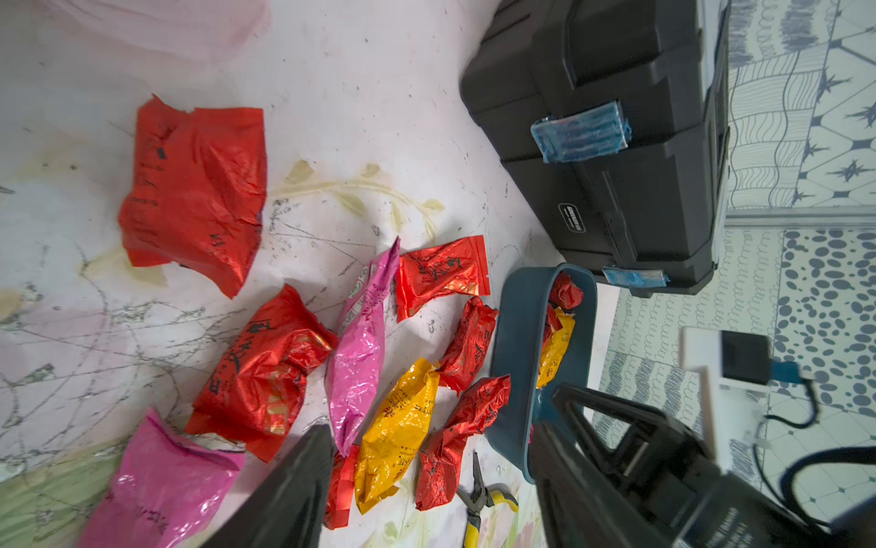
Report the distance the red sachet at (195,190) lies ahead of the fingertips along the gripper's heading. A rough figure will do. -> 0.08 metres.
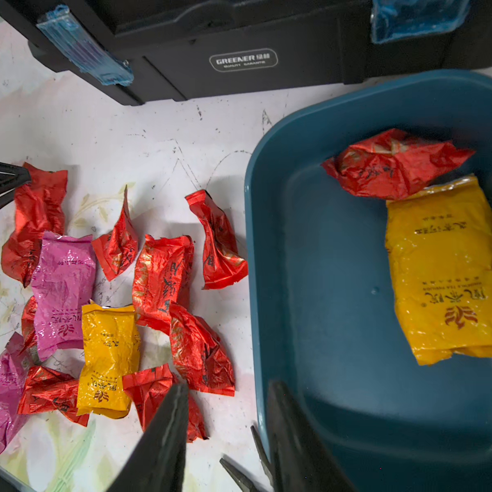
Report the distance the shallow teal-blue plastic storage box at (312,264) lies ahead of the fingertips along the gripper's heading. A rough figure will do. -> 0.15 metres.
